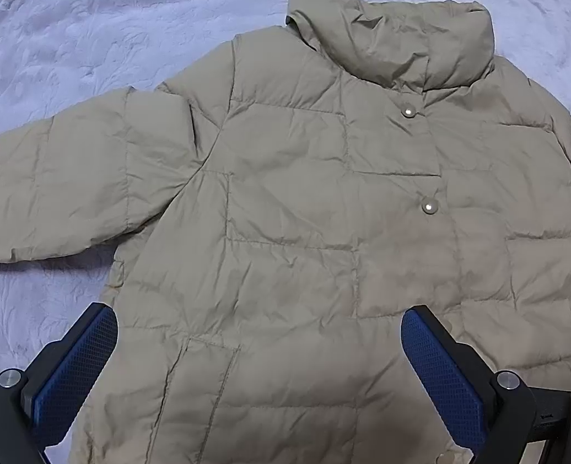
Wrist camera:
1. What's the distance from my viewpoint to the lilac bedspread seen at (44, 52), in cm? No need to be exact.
about 35 centimetres
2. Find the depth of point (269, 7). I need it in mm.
about 376 millimetres
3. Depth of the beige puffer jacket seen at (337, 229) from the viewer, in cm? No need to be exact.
about 28 centimetres
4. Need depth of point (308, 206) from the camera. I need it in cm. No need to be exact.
about 28 centimetres
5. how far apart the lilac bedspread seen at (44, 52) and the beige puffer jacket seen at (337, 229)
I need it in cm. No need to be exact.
about 47 centimetres
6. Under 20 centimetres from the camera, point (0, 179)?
no
